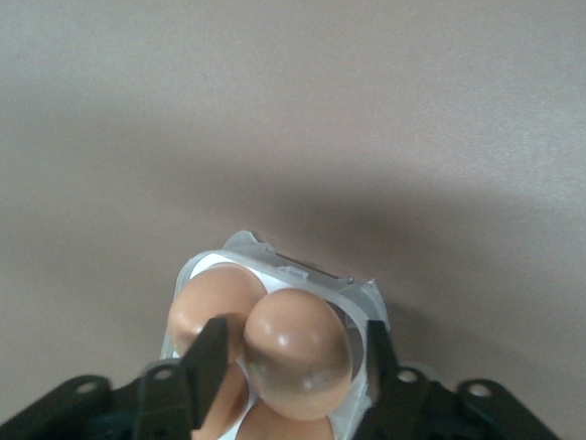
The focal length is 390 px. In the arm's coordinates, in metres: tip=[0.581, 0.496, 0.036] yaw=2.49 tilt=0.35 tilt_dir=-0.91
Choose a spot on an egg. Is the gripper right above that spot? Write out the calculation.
Egg: pixel (299, 349)
Where the gripper would land: (299, 341)
Gap right in the picture ≈ 0.008 m
Gap up in the picture ≈ 0.005 m (measured in the arm's xy plane; from this camera angle, the point appears below the landing spot)
Picture right, in the arm's axes = (cos(yaw), sin(yaw)) = (cos(2.49), sin(2.49)) = (-0.795, 0.606)
Picture up, in the arm's axes = (-sin(yaw), cos(yaw)) = (-0.606, -0.795)
Move = gap right × picture right + gap up × picture up = 0.008 × (-0.795, 0.606) + 0.005 × (-0.606, -0.795) = (-0.009, 0.001) m
Goal = tip + move = (0.581, 0.496) + (-0.009, 0.001) = (0.572, 0.497) m
Distance to move = √((-0.009)² + 0.001²) = 0.009 m
Lined up (within 0.02 m)? 0.009 < 0.02, so yes
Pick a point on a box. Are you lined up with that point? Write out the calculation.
Box: pixel (293, 266)
Where the gripper would land: (299, 341)
Gap right in the picture ≈ -0.018 m
Gap up in the picture ≈ 0.025 m
Picture right, in the arm's axes = (cos(yaw), sin(yaw)) = (cos(2.49), sin(2.49)) = (-0.795, 0.606)
Picture up, in the arm's axes = (-sin(yaw), cos(yaw)) = (-0.606, -0.795)
Move = gap right × picture right + gap up × picture up = -0.018 × (-0.795, 0.606) + 0.025 × (-0.606, -0.795) = (-0.001, -0.031) m
Goal = tip + move = (0.581, 0.496) + (-0.001, -0.031) = (0.580, 0.465) m
Distance to move = √((-0.001)² + (-0.031)²) = 0.031 m
Lined up (within 0.02 m)? 0.031 ≥ 0.02, so no
